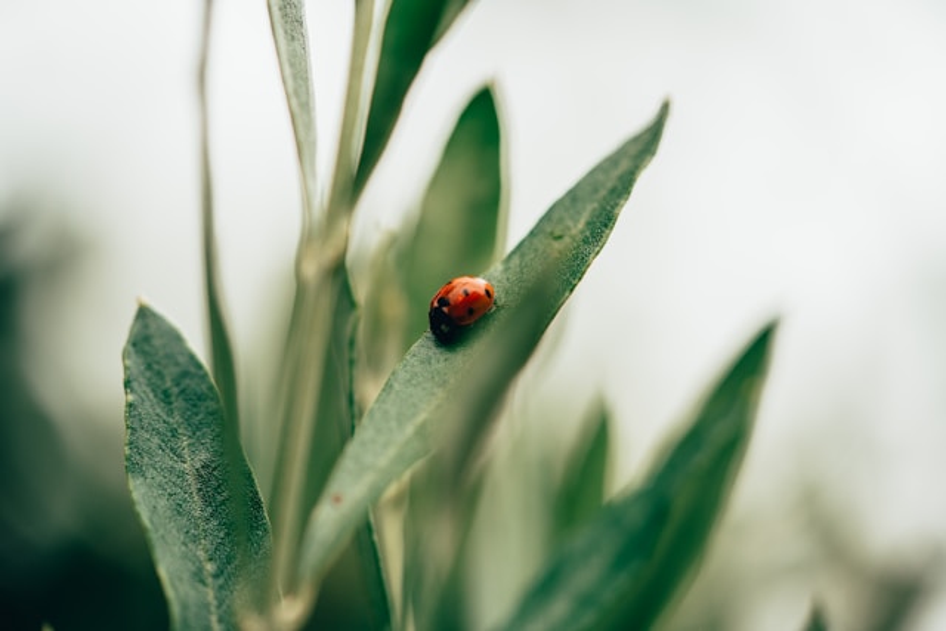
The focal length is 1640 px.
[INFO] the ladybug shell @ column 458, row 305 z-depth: 0.141 meters
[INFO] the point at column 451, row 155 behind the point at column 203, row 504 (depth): 0.036 meters
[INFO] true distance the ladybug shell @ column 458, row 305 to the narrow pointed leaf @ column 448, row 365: 0.009 meters
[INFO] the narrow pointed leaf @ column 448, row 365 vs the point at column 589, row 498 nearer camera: The narrow pointed leaf @ column 448, row 365
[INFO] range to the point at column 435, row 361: 0.134 meters
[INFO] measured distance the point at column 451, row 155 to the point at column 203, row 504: 0.051 meters
